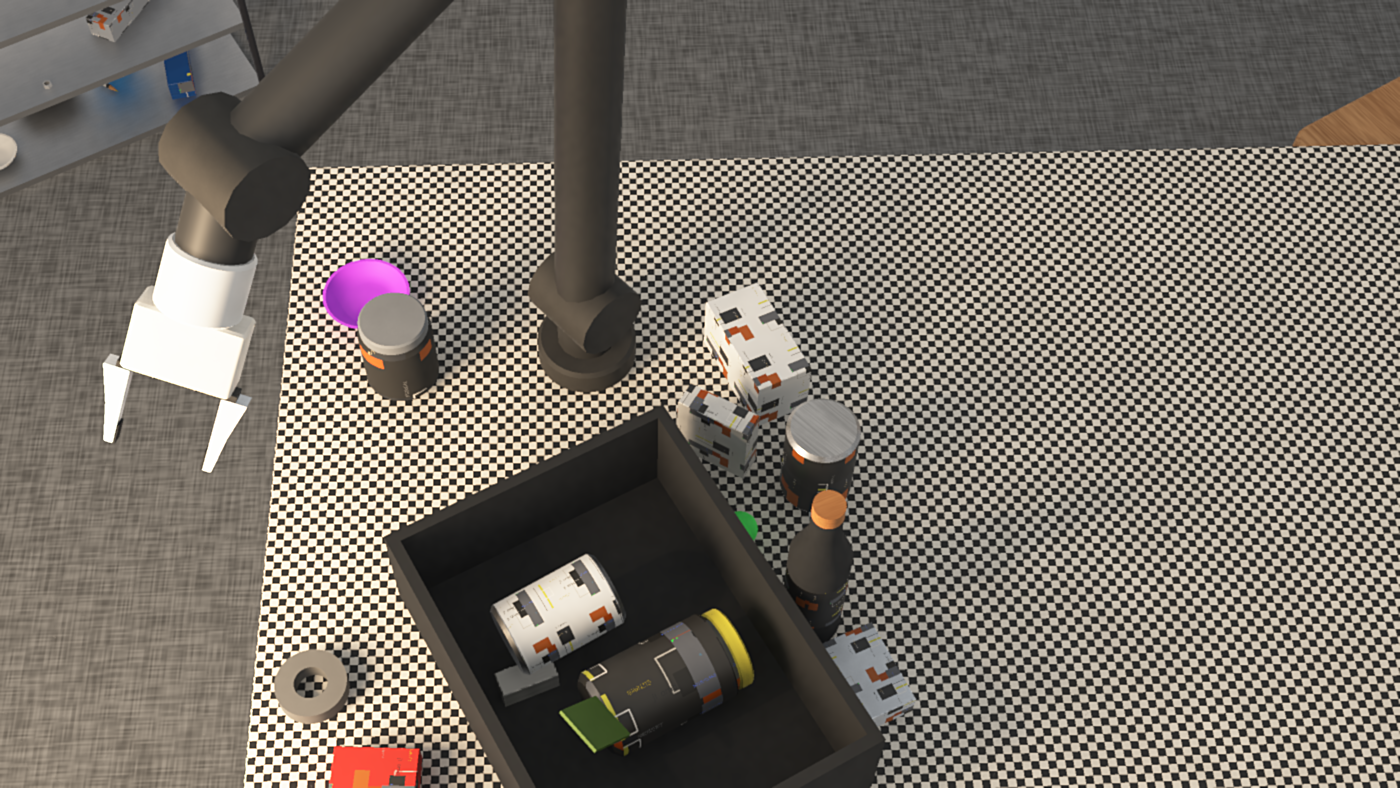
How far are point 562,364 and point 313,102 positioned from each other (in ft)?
1.909

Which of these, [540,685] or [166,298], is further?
[540,685]

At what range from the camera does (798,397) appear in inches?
73.17

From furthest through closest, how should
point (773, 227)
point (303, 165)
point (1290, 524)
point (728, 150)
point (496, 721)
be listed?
point (728, 150)
point (773, 227)
point (1290, 524)
point (496, 721)
point (303, 165)

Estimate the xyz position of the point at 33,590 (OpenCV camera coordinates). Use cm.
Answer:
(-100.6, 29.7, 266.8)

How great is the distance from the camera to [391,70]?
3.250 metres

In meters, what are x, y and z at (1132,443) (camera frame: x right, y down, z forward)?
(0.458, 0.052, 1.869)

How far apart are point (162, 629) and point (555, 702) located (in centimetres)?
115.7

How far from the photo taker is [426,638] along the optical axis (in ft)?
5.569

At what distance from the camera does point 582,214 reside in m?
1.671

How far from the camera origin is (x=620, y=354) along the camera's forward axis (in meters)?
1.872

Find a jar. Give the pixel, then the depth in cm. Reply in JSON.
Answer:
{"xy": [670, 678], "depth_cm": 161.9}

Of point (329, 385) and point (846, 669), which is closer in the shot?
point (846, 669)

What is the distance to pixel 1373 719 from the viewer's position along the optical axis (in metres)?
1.707

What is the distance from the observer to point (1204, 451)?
1.866 meters

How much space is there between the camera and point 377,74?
1.349m

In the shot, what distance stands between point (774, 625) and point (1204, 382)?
580 mm

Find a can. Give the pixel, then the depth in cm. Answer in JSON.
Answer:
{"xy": [818, 451], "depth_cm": 172.6}

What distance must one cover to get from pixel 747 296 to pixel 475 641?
18.13 inches
